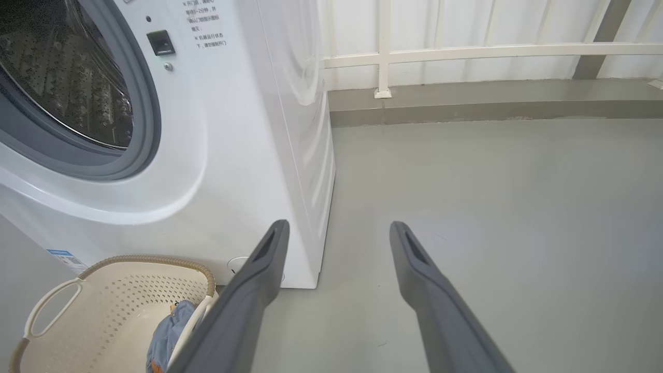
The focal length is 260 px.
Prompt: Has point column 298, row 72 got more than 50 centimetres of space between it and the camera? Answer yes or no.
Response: No

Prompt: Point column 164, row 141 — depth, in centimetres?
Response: About 32.0 centimetres

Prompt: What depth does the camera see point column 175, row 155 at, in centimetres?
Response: About 33.1 centimetres

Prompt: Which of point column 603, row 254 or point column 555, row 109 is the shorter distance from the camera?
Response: Point column 603, row 254

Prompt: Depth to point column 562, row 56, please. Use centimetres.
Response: About 93.2 centimetres

